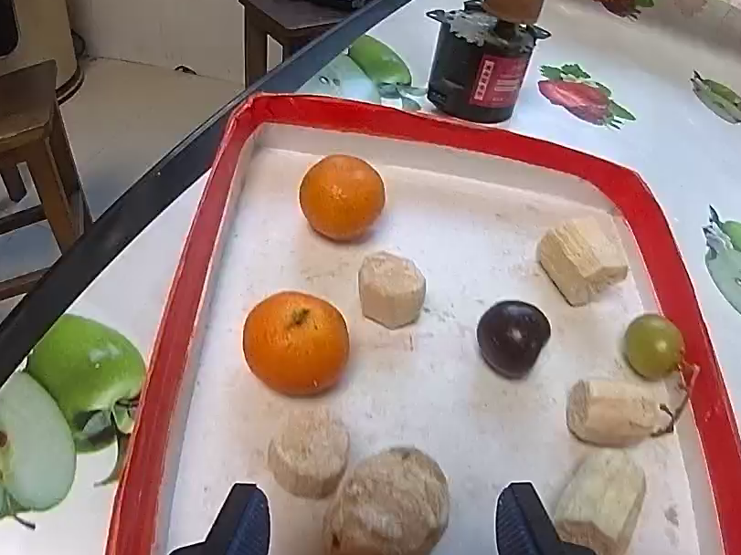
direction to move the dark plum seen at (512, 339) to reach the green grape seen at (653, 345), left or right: right
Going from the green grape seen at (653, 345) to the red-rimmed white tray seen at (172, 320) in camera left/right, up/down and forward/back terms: 18 cm to the left, 1 cm up and 4 cm back.
